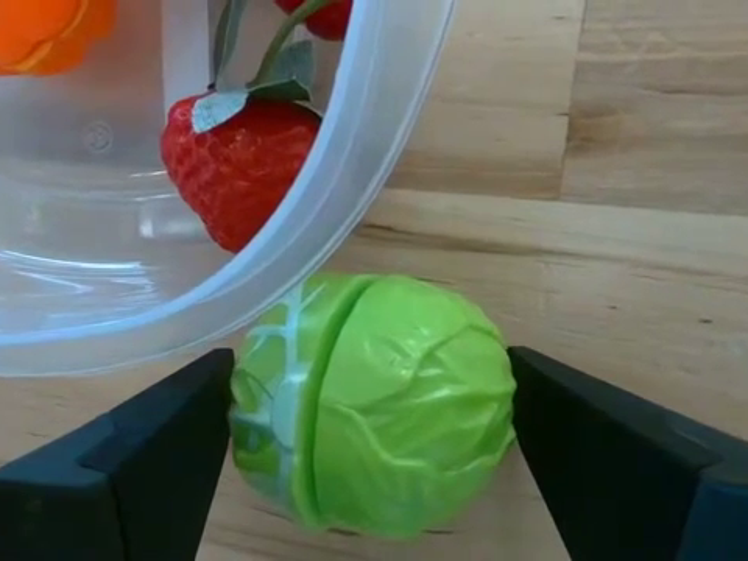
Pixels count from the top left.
- from the fingertips, is the green cabbage under 0.011 meters away
- no
- To line the hand up with the tupperware, how far left or right, and how far up or down? Report lengths in m. A rough figure will do.
- The end effector points straight at the tupperware after shifting 0.09 meters to the left and 0.00 meters up.
- How far ahead along the tool axis is the tupperware from the TCP? Report lengths in m. A rough figure will do.
- Ignoring sideways offset, the tupperware is ahead of the fingertips along the approach axis by 0.03 meters.
